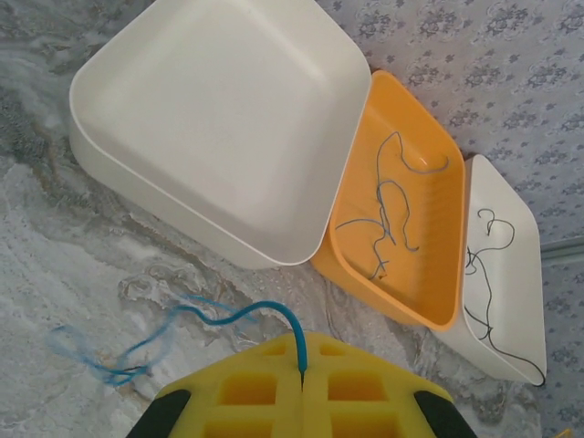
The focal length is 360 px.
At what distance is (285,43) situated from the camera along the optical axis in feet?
1.714

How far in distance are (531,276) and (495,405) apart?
0.838ft

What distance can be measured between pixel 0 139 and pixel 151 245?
0.147 m

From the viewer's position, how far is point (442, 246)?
0.561 m

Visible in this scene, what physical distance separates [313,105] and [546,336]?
75.4 cm

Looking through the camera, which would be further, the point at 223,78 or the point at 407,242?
the point at 407,242

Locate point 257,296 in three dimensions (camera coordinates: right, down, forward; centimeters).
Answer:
(-4.2, 8.4, 39.4)

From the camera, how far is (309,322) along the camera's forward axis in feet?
1.396

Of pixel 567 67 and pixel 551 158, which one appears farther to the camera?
pixel 551 158

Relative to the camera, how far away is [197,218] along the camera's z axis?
300mm

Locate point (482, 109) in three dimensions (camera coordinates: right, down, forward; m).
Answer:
(0.312, -0.185, 0.596)

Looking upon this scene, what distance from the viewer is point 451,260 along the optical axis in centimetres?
53.6

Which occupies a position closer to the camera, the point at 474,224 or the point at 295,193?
the point at 295,193

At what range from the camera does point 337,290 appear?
465 millimetres

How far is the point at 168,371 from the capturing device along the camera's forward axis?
318 millimetres

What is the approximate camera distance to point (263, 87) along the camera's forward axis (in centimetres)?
48.2

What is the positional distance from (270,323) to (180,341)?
10.1cm
